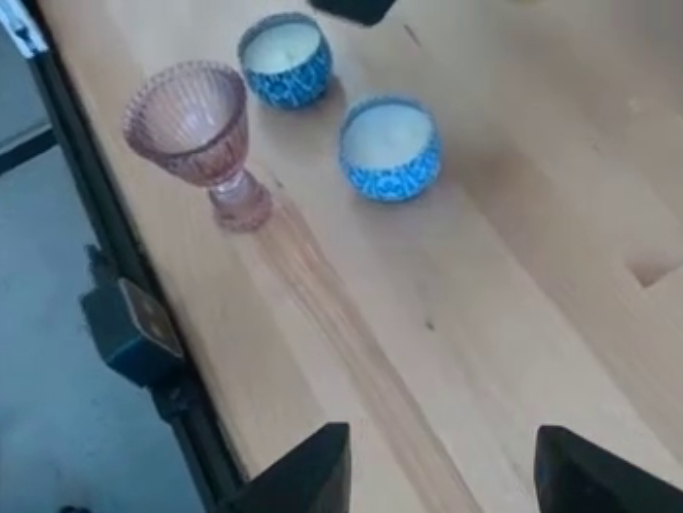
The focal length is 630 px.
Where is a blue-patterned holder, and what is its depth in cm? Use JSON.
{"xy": [396, 183], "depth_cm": 37.0}
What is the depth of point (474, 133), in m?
0.407
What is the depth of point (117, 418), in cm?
128.3
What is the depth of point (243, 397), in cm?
35.7
